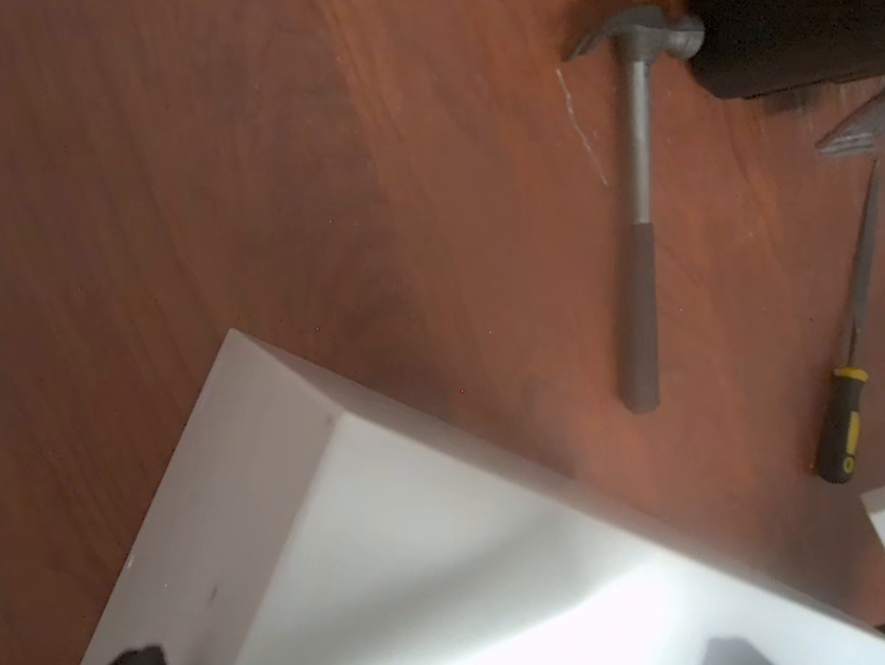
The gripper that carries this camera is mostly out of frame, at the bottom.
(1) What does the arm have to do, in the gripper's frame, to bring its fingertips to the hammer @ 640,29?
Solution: right 0.086 m, up 0.068 m, forward 0.225 m
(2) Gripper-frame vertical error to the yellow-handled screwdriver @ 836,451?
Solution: down 0.137 m
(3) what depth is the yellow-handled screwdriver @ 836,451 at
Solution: around 0.348 m
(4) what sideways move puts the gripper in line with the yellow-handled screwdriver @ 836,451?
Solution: right 0.223 m
